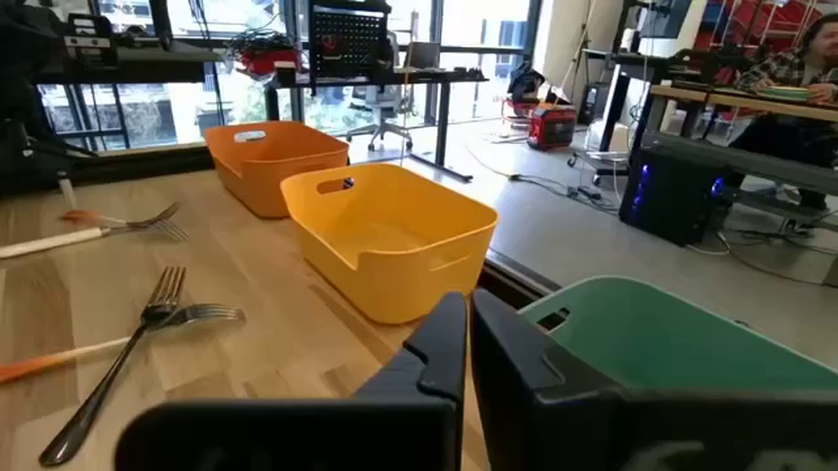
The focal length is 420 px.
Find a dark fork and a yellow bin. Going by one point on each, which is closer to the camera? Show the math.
Dark fork: pixel (62, 450), depth: about 23.6 cm
Yellow bin: pixel (394, 233), depth: about 50.0 cm
Comparison: 23.6 < 50.0
Answer: dark fork
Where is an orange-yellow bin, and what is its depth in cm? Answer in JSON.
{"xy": [269, 151], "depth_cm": 67.9}
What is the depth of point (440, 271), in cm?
34.3
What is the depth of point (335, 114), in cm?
376.8
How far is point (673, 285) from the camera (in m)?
2.164
